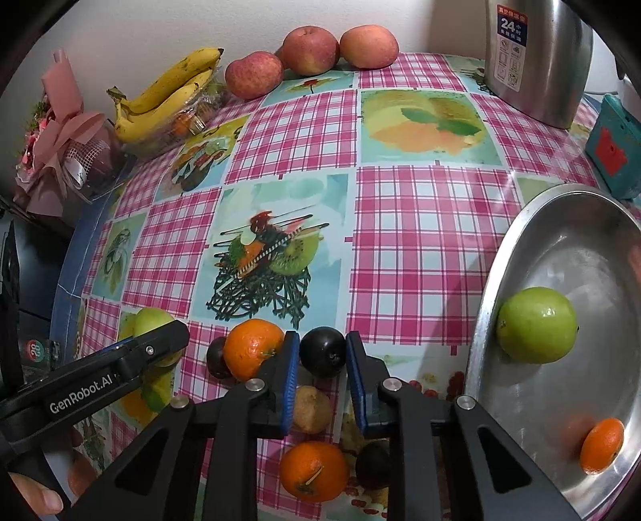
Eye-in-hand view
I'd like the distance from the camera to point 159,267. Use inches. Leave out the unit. 8.0
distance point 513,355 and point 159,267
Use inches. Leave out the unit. 11.0
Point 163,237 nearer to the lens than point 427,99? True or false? False.
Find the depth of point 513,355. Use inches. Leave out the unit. 3.5
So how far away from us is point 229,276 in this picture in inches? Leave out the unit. 6.8
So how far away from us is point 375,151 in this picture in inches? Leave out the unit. 6.7
